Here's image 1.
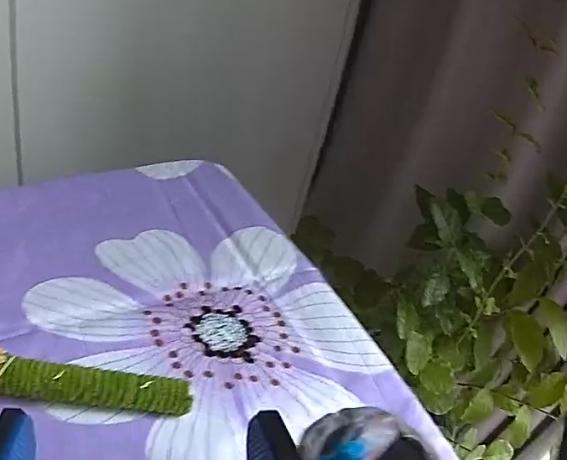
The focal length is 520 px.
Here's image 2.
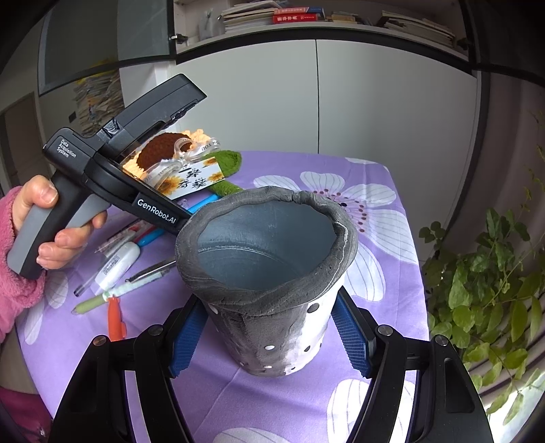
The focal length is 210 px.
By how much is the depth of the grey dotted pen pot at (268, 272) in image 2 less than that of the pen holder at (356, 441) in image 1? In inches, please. 2.8 inches
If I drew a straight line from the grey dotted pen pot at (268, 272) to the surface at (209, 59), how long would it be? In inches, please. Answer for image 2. 28.2 inches
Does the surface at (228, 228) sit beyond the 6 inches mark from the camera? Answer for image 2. no
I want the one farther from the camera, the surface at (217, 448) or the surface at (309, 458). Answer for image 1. the surface at (217, 448)
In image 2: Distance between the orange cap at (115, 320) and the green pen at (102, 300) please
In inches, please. 1.6 inches
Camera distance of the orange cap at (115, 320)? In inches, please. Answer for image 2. 5.4 inches
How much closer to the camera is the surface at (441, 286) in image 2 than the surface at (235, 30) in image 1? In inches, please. 14.2 inches
